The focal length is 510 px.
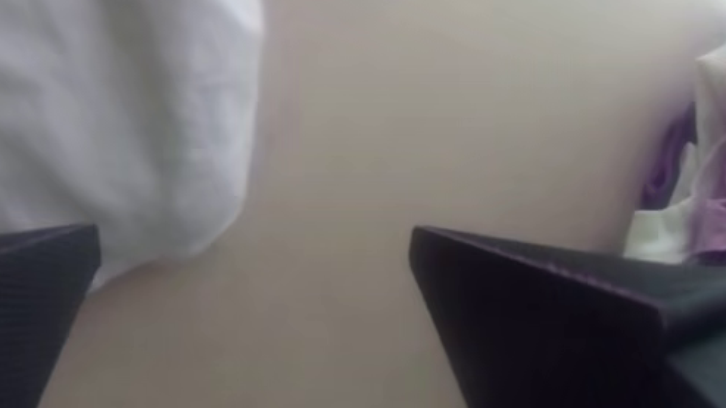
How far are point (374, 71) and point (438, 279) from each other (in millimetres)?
130

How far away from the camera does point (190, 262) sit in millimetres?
190

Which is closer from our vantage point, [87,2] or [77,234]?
[77,234]

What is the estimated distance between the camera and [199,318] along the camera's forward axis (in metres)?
0.193

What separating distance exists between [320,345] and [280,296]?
29mm

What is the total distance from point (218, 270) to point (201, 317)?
0.069 feet

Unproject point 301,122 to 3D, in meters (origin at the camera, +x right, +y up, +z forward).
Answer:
(-0.025, 0.032, 0.200)

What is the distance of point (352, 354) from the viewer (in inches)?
8.54

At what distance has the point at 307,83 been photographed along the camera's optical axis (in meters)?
0.199

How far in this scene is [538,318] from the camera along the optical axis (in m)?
0.071

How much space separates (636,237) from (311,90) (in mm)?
182

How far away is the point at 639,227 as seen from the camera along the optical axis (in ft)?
0.778

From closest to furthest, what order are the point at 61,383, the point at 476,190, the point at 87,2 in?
the point at 87,2 < the point at 61,383 < the point at 476,190

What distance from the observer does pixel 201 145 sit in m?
0.153

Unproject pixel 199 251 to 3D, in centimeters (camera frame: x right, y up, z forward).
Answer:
(-5.7, -1.8, 17.5)

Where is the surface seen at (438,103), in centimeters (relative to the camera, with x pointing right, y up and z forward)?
(3.4, 4.3, 22.1)

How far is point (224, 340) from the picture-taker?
197mm

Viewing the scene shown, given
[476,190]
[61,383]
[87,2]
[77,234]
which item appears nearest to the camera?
[77,234]

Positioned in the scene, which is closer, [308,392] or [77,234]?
[77,234]

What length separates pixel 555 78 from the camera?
0.803ft

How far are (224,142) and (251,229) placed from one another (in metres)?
0.048

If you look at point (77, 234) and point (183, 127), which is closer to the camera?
point (77, 234)

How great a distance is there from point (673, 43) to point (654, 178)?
0.095 metres
